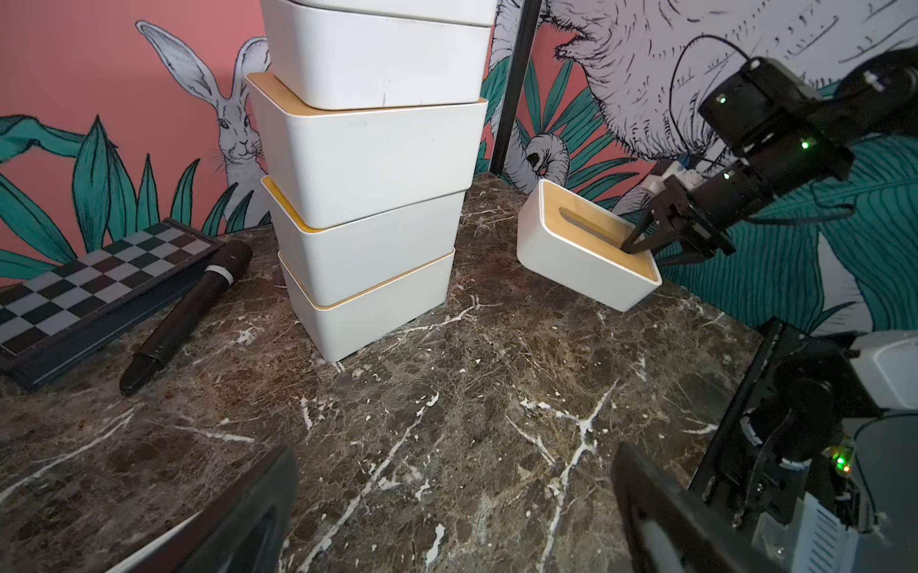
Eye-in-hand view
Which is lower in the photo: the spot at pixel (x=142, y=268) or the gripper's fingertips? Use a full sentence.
The gripper's fingertips are lower in the photo.
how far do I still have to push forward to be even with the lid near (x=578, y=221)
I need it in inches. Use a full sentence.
In the gripper's forward direction, the gap from the tips to the lid near (x=578, y=221) measures 14.1 in.
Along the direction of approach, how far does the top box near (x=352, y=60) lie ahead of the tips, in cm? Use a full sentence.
Along the gripper's pointing direction, the top box near (x=352, y=60) lies ahead of the fingertips by 21.9 cm.
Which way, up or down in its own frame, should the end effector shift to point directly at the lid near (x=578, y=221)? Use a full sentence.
In the end effector's frame, the vertical direction toward the lid near (x=578, y=221) is down.
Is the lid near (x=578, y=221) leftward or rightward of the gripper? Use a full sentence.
For alignment with the lid near (x=578, y=221), the direction of travel is right.
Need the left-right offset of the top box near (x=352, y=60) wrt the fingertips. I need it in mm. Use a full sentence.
Laterally, the top box near (x=352, y=60) lies away from the gripper tips by 73 mm to the left.
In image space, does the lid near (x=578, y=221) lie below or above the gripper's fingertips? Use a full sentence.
The lid near (x=578, y=221) appears above the gripper's fingertips in the shot.
